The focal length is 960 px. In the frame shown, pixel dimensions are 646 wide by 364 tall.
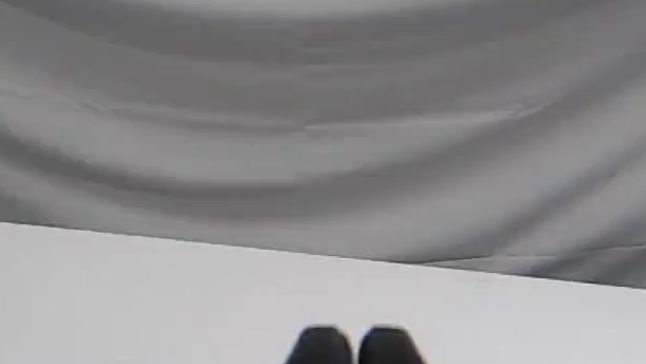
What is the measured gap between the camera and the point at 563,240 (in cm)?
135.8

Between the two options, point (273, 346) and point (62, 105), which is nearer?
point (273, 346)

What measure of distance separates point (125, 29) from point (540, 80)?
54.1 centimetres

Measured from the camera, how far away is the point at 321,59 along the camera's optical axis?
1244 mm

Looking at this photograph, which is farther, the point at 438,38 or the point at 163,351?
the point at 438,38

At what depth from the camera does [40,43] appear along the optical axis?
49.35 inches

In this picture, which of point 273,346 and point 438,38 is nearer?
point 273,346

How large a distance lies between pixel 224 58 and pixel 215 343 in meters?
0.72

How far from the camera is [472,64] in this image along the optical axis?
1.24 meters

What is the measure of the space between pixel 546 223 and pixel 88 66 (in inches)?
26.00

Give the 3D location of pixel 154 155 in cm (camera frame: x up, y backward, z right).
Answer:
(3.7, -131.1, -22.7)

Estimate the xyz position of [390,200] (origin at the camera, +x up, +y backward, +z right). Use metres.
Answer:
(-0.026, -1.341, 0.095)

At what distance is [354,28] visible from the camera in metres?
1.21

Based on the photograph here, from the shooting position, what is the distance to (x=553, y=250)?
1.36 meters

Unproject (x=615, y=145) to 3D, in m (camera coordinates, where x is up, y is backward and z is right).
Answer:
(0.050, -1.297, 0.398)

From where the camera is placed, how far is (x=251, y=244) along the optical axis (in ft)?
4.50

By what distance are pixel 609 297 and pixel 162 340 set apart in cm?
32.3

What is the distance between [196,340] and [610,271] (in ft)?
3.03

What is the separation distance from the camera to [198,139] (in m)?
1.30

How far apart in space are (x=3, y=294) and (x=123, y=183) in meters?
0.72

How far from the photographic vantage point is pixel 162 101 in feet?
4.20
